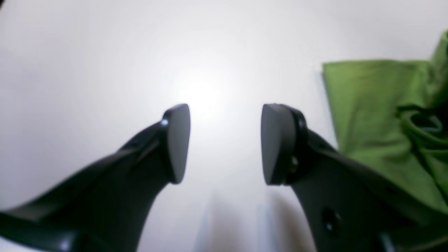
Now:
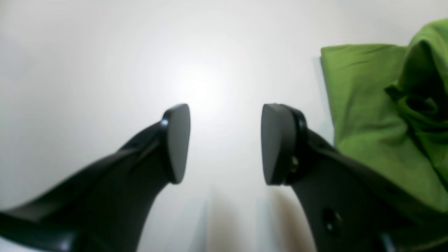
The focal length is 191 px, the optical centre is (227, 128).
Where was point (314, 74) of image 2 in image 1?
[316, 89]
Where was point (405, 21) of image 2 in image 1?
[408, 36]
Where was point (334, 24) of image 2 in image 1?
[337, 39]
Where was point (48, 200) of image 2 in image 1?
on the gripper
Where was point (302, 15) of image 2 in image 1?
[305, 31]
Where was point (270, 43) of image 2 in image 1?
[273, 58]
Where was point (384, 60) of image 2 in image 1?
[387, 76]
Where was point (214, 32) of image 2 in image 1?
[219, 46]
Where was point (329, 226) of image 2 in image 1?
on the gripper
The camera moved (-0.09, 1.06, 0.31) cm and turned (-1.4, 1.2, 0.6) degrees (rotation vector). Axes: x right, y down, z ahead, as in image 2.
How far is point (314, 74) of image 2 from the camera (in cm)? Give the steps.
In image 1: (316, 89)
Lens distortion: small
With the camera's turn undone = (316, 89) rotated by (1.4, -1.2, -0.6) degrees = (311, 84)
Parallax in y = 84 − 74 = 10 px
Pixels from centre = 84 − 128 = -44 px
Depth = (focal length × move down − pixels from centre × move ahead) / parallax = (191 × 1.06 − (-44) × 0.31) / 10 = (202.46 − (-13.64)) / 10 = 216.1 / 10 = 21.6 cm
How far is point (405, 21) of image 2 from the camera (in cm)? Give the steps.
In image 1: (408, 36)
Lens distortion: small
With the camera's turn undone = (408, 36) rotated by (1.4, -1.2, -0.6) degrees = (402, 30)
Parallax in y = 30 − 21 = 9 px, too small to triangulate
Depth ≈ 23.8 cm
